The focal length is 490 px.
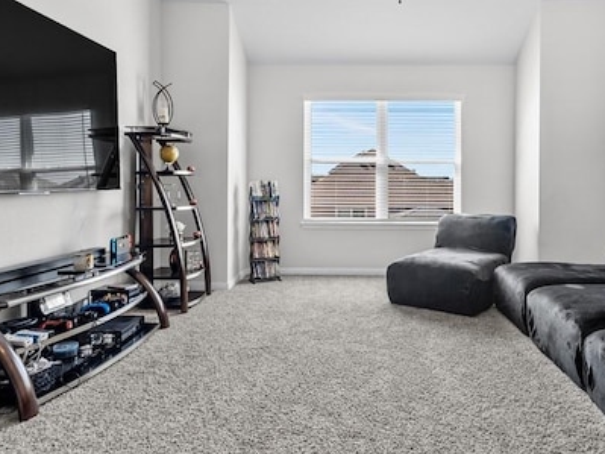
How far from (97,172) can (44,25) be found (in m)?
0.91

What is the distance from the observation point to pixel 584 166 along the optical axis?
4.12 m

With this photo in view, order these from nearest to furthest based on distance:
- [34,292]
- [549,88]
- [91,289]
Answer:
[34,292], [91,289], [549,88]

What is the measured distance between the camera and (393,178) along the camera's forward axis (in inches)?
212

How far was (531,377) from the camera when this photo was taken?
234 cm

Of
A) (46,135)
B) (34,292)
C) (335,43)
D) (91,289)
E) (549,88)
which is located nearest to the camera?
(34,292)

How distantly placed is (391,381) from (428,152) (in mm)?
3444

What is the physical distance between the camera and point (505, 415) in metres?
1.98

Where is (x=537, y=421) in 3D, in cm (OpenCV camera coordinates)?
(95, 78, 191)

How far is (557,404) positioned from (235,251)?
3.42m

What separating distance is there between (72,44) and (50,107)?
0.47 metres

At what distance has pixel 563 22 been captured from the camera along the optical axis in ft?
13.2

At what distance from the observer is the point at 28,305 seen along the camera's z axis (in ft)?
9.45

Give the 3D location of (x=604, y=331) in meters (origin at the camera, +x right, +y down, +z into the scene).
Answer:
(1.31, 0.46, 2.00)

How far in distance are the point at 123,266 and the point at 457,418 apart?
2081 mm

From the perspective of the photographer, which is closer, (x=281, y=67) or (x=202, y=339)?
(x=202, y=339)

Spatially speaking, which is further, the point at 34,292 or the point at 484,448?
the point at 34,292

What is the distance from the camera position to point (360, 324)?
3.42 metres

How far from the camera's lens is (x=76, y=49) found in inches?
123

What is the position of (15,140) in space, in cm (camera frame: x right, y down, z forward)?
(-142, -44, 265)

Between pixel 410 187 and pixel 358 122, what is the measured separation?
0.94m

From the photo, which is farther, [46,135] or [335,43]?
[335,43]

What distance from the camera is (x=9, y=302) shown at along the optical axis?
2258 millimetres
